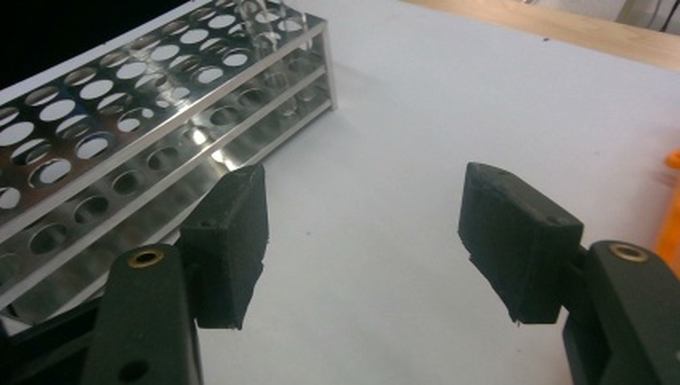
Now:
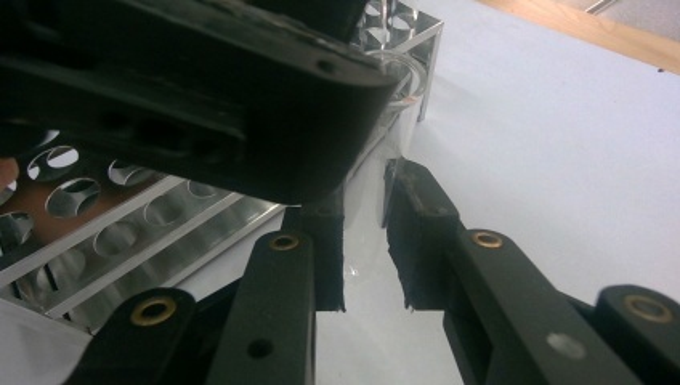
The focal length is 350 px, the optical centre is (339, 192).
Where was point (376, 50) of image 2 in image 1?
[269, 52]
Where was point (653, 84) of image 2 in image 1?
[538, 52]
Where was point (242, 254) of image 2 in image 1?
hidden
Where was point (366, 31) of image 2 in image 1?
[260, 36]
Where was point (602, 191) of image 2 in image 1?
[489, 149]
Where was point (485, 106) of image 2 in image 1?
[392, 90]
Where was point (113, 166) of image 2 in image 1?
[34, 175]
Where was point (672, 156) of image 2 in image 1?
[549, 111]
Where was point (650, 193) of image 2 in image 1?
[529, 145]
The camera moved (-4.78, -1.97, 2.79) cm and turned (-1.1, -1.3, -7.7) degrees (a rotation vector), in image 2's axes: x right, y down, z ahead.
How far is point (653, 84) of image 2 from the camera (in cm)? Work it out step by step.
In image 1: (538, 52)
Lens distortion: small
With the camera's turn undone = (538, 52) rotated by (1.1, 1.3, 7.7) degrees = (568, 71)
Parallax in x = 568 - 653 = -85 px
Pixels from centre = 568 - 339 = 229 px
Depth = (focal length * move right - pixels from centre * move ahead) / parallax = (350 * (-4.78) - 229 * 2.79) / (-85) = (-1673 - 638.91) / (-85) = -2311.91 / (-85) = 27.2 cm
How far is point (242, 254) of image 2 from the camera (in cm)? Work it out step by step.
In image 1: hidden, so can't triangulate
Depth by eye ≈ 19.6 cm
